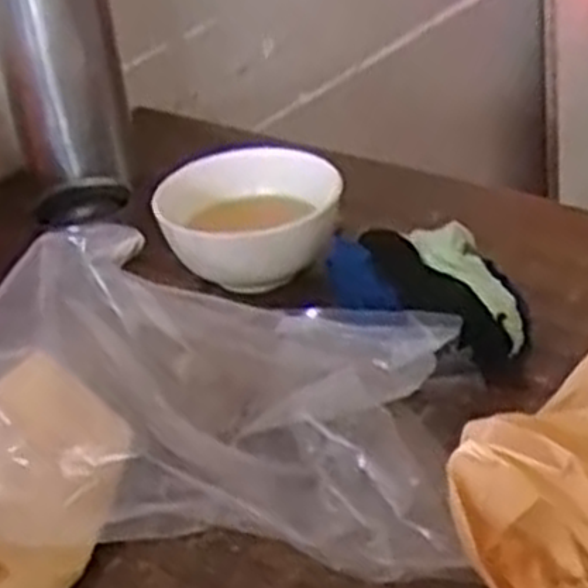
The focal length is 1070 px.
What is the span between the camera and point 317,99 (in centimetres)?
109.7

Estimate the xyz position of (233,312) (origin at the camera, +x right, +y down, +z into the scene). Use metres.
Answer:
(-0.029, 0.009, 0.511)

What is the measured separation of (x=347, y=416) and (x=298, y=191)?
28.4 cm

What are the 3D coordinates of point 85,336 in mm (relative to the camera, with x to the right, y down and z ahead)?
(-91, 18, 464)

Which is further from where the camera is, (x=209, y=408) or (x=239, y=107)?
(x=239, y=107)

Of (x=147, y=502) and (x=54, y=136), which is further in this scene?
(x=54, y=136)

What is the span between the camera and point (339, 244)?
0.58 meters

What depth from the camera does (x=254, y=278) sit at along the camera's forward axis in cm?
61.9

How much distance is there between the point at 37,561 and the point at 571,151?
1.22 m

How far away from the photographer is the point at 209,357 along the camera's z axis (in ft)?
1.65

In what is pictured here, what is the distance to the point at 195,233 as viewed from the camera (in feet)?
2.01

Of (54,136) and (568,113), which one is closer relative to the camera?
(54,136)

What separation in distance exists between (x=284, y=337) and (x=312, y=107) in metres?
0.61

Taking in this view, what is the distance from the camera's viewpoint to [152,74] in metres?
0.89

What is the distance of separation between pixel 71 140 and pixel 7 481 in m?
0.33

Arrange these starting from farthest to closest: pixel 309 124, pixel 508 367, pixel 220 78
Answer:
pixel 309 124
pixel 220 78
pixel 508 367

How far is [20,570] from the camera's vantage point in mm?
417

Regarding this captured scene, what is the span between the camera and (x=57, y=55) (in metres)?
0.70

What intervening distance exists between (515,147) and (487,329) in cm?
92.1

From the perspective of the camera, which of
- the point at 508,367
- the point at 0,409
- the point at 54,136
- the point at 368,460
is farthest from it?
the point at 54,136

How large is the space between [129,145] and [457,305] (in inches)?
12.64

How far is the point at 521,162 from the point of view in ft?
4.72

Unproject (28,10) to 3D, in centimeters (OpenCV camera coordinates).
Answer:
(-16.8, -17.9, 67.9)
